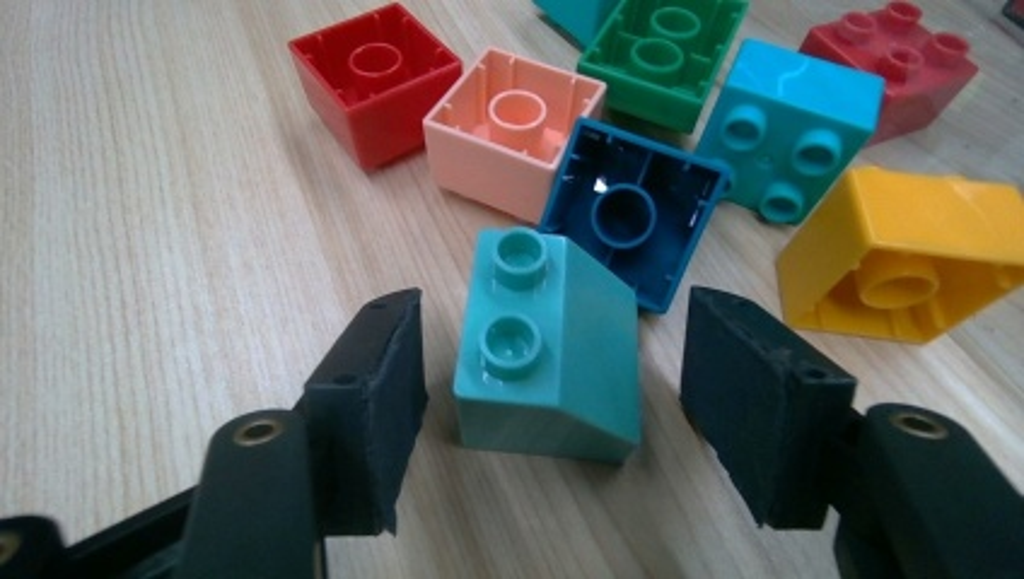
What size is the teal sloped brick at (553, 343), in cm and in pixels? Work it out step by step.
Actual size ≈ 4.1 cm
Edge pixels: (542, 455), (565, 237)
Size in pixels = √((565 - 542)² + (455 - 237)²) = 219 px
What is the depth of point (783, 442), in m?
0.065
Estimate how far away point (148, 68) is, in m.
0.158
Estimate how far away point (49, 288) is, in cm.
11.8
